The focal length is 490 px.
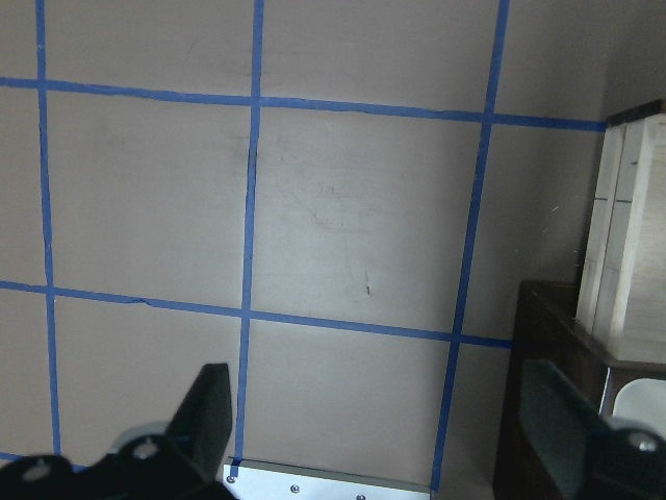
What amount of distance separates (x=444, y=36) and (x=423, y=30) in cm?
2.2

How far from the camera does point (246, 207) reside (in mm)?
532

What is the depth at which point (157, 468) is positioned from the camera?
9.3cm

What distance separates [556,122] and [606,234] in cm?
16.7

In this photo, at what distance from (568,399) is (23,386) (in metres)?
0.68

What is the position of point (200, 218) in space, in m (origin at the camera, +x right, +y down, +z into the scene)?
(-0.156, -0.034, 0.540)

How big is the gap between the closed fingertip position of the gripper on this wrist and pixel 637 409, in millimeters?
234

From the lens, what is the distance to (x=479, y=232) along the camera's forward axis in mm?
512

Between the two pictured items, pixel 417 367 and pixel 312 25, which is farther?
pixel 417 367

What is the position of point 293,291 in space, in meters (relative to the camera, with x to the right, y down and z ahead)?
(-0.053, 0.047, 0.546)

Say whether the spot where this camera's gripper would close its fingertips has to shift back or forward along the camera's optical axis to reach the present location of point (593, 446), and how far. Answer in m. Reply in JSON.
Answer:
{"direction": "back", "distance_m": 0.055}

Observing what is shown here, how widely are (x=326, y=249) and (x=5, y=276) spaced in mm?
388

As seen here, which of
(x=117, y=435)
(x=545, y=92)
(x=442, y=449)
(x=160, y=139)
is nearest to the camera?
(x=545, y=92)

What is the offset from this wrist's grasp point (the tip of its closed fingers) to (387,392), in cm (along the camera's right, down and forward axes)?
(4.2, 12.6, 40.0)

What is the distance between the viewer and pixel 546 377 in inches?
5.07

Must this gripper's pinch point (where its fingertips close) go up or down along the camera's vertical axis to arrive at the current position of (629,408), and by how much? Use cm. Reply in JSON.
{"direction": "down", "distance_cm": 6.2}

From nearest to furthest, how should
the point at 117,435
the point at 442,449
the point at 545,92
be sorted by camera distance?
the point at 545,92 < the point at 442,449 < the point at 117,435

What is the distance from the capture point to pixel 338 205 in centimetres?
52.2

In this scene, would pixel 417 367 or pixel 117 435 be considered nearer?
pixel 417 367

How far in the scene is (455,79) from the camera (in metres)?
0.48

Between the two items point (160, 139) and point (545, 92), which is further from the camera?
point (160, 139)

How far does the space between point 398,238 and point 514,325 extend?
0.16 meters

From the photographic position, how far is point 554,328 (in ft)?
1.34

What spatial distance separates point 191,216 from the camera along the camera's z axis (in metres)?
0.54

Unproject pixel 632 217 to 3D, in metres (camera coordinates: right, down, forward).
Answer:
(0.200, -0.022, 0.333)

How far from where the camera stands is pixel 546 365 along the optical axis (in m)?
0.14

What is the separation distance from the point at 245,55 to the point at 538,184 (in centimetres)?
32.9
